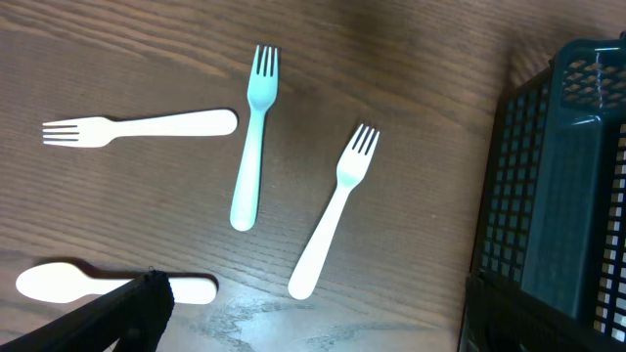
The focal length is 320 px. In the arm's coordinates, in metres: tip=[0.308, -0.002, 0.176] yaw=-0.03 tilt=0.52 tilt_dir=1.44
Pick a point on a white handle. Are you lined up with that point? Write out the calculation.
White handle: at (303, 282)
Going straight down, the gripper lands at: (302, 227)
Error right in the picture ≈ 0.002 m
Error up in the picture ≈ -0.048 m
Picture right, in the arm's axes = (cos(yaw), sin(yaw)) = (cos(-0.03), sin(-0.03)) = (1.000, -0.030)
Picture up, in the arm's axes = (-sin(yaw), cos(yaw)) = (0.030, 1.000)
Move = error right * picture right + error up * picture up = 0.002 * (1.000, -0.030) + (-0.048) * (0.030, 1.000) = (0.001, -0.048) m
New position = tip + move = (0.308, -0.002) + (0.001, -0.048) = (0.309, -0.050) m
Distance to move = sqrt(0.001^2 + (-0.048)^2) = 0.048 m
Lined up (within 0.02 m)? 0.048 >= 0.02, so no
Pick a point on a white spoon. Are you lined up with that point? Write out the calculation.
White spoon: at (53, 283)
Going straight down, the gripper lands at: (302, 227)
Error right in the picture ≈ -0.210 m
Error up in the picture ≈ -0.049 m
Picture right, in the arm's axes = (cos(yaw), sin(yaw)) = (cos(-0.03), sin(-0.03)) = (1.000, -0.030)
Picture up, in the arm's axes = (-sin(yaw), cos(yaw)) = (0.030, 1.000)
Move = error right * picture right + error up * picture up = -0.210 * (1.000, -0.030) + (-0.049) * (0.030, 1.000) = (-0.211, -0.043) m
New position = tip + move = (0.308, -0.002) + (-0.211, -0.043) = (0.097, -0.045) m
Distance to move = sqrt((-0.211)^2 + (-0.043)^2) = 0.215 m
Lined up (within 0.02 m)? 0.215 >= 0.02, so no
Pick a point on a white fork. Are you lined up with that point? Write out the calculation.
White fork: at (92, 131)
Going straight down, the gripper lands at: (302, 227)
Error right in the picture ≈ -0.184 m
Error up in the picture ≈ 0.082 m
Picture right, in the arm's axes = (cos(yaw), sin(yaw)) = (cos(-0.03), sin(-0.03)) = (1.000, -0.030)
Picture up, in the arm's axes = (-sin(yaw), cos(yaw)) = (0.030, 1.000)
Move = error right * picture right + error up * picture up = -0.184 * (1.000, -0.030) + 0.082 * (0.030, 1.000) = (-0.182, 0.088) m
New position = tip + move = (0.308, -0.002) + (-0.182, 0.088) = (0.126, 0.086) m
Distance to move = sqrt((-0.182)^2 + 0.088^2) = 0.202 m
Lined up (within 0.02 m)? 0.202 >= 0.02, so no
